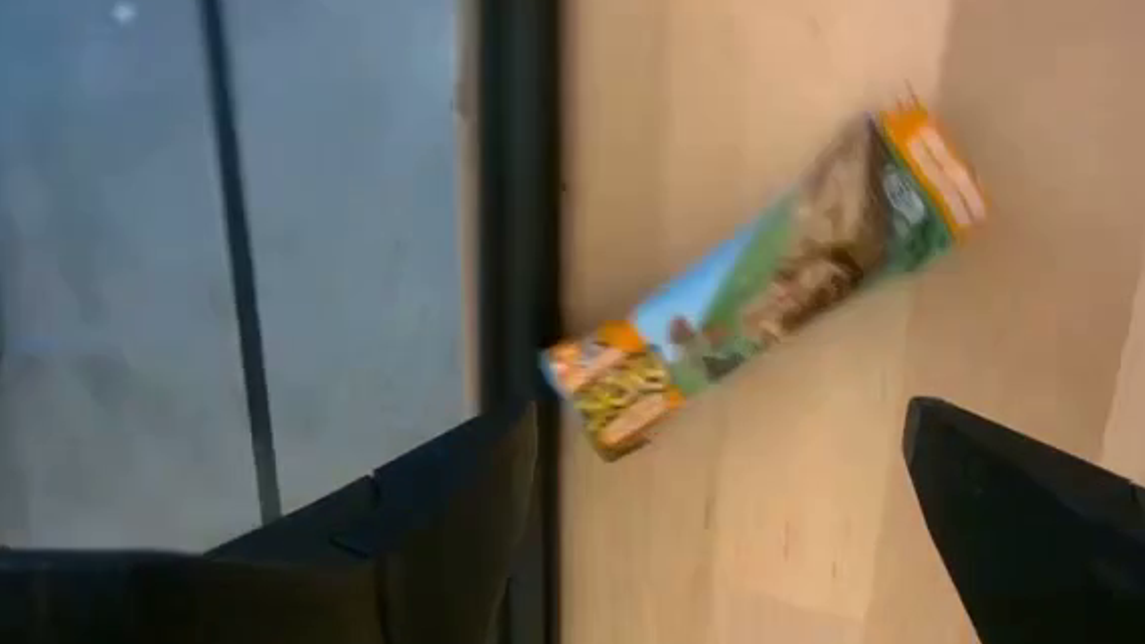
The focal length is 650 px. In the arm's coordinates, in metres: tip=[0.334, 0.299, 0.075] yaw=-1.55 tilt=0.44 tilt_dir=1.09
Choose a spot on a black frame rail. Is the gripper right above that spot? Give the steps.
Black frame rail: pixel (520, 192)
Spot straight below the gripper: (787, 351)
Gap right in the image: about -0.073 m
Gap up in the image: about 0.045 m
Image right, in the arm's axes = (cos(yaw), sin(yaw)) = (cos(-1.55), sin(-1.55)) = (0.021, -1.000)
Image up, in the arm's axes = (-sin(yaw), cos(yaw)) = (1.000, 0.021)
Move = gap right * image right + gap up * image up = -0.073 * (0.021, -1.000) + 0.045 * (1.000, 0.021) = (0.043, 0.074) m
New position = tip + move = (0.334, 0.299) + (0.043, 0.074) = (0.377, 0.373) m
Distance to move = sqrt(0.043^2 + 0.074^2) = 0.086 m
Lined up (within 0.02 m)? 0.086 >= 0.02, so no
